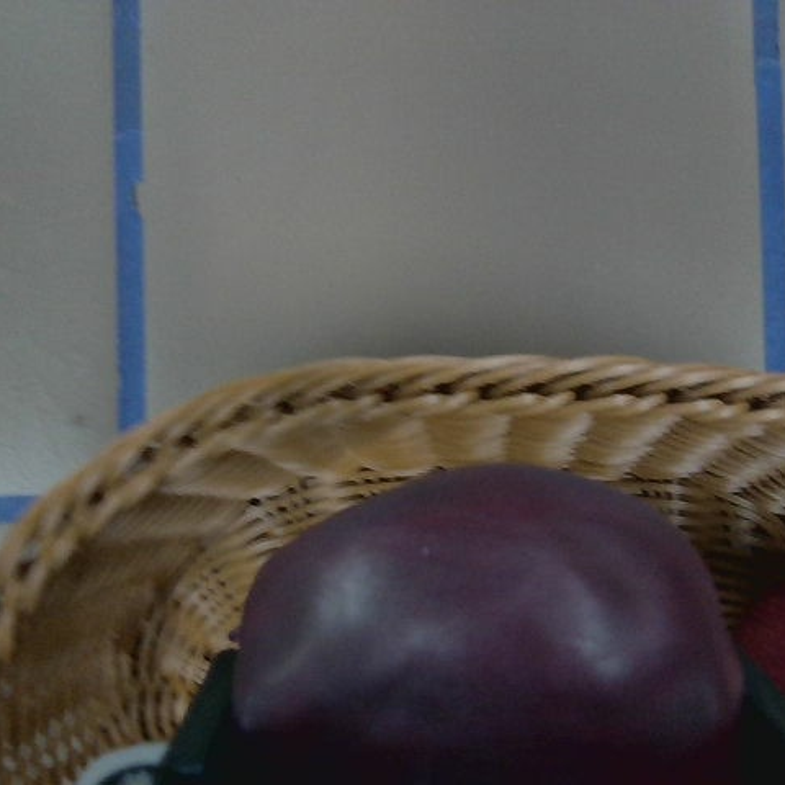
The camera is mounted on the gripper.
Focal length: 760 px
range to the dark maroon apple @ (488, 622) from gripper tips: 1 cm
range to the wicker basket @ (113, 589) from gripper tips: 13 cm
